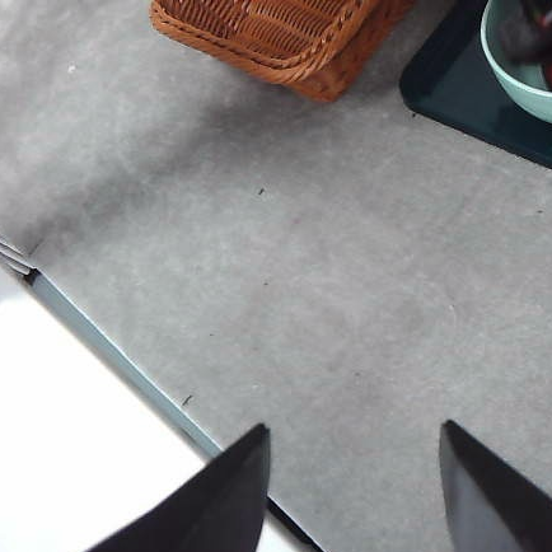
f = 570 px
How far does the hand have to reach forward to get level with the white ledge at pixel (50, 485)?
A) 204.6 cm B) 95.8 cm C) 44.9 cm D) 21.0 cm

D

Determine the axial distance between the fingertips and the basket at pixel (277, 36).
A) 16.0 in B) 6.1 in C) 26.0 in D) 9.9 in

A

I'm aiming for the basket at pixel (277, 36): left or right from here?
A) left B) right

A

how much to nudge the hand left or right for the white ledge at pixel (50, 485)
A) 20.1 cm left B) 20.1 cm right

A

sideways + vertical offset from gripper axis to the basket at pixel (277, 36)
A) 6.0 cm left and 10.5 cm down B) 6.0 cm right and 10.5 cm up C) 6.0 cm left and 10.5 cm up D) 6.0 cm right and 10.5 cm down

C

